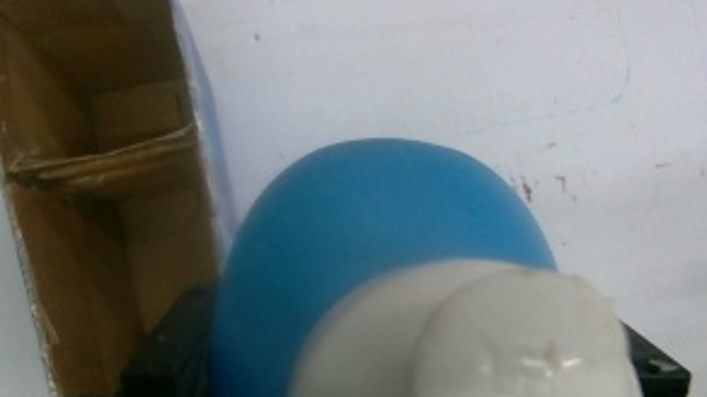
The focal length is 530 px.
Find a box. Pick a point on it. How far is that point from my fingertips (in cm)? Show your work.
Where the fingertips would meet: at (372, 313), depth ≈ 11.4 cm
Box: at (85, 83), depth ≈ 40.1 cm
Ahead = object depth − fingertip depth = 40.1 − 11.4 = 28.7 cm
Right of the fingertips ≈ -19.5 cm
Down from the fingertips ≈ -15.7 cm
Total distance = √(ahead² + right² + down²) = √(28.7² + (-19.5)² + (-15.7)²) = 38.1 cm
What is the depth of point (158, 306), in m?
0.430
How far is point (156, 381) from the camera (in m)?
0.072
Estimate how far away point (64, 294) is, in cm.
30.1
